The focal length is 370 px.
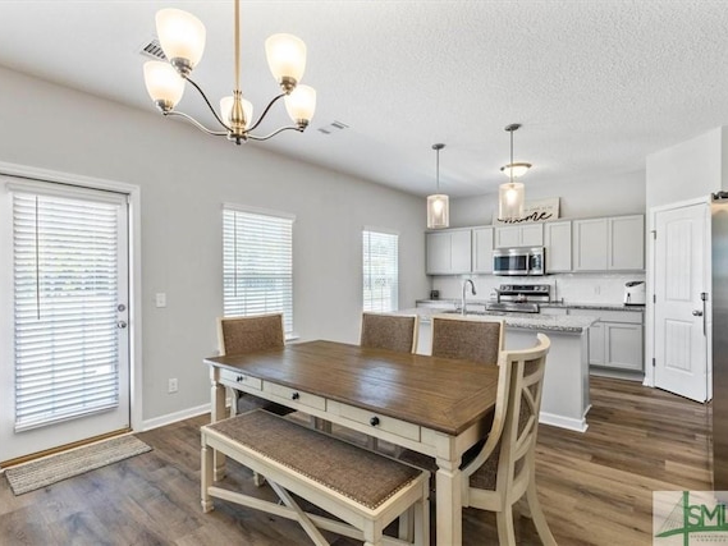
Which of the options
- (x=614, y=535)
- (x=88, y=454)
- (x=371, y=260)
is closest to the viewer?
(x=614, y=535)

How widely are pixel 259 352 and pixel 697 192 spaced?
4.52 metres

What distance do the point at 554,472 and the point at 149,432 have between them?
3113mm

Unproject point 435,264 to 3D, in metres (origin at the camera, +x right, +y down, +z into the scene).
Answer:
(1.30, -0.16, 6.63)

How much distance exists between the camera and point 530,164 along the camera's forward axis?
14.6 ft

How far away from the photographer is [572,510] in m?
2.00

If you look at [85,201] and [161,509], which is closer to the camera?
[161,509]

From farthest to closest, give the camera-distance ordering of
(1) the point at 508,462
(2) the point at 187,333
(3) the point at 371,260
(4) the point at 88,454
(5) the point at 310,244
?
(3) the point at 371,260 → (5) the point at 310,244 → (2) the point at 187,333 → (4) the point at 88,454 → (1) the point at 508,462

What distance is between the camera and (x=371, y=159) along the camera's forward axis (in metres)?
4.45

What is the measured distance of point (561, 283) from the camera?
18.2 feet

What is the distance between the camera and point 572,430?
9.93ft

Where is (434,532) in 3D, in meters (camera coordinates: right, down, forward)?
(0.37, 1.35, 1.90)

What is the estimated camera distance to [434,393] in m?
1.66

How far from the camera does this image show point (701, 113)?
10.2 feet

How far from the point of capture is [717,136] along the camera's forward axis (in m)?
3.45

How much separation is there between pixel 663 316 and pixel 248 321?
4.40m

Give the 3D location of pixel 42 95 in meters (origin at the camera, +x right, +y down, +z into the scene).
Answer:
(-2.28, -1.27, 2.70)

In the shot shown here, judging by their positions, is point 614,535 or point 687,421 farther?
point 687,421

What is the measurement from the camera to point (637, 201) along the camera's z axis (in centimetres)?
491

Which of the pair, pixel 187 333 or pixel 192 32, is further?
pixel 187 333

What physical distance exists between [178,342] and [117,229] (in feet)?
3.56

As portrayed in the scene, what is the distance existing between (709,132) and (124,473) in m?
5.74

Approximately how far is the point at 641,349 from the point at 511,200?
2.81 meters
